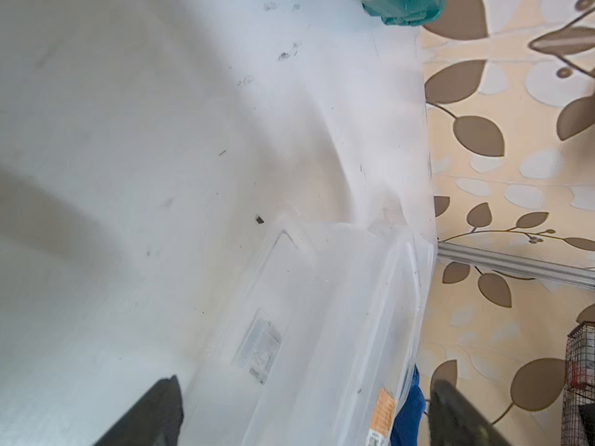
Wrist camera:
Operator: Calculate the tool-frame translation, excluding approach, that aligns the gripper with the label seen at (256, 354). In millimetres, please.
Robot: Left by 31 millimetres, down by 78 millimetres.
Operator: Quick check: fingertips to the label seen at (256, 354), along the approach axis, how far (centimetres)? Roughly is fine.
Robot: 8 centimetres.
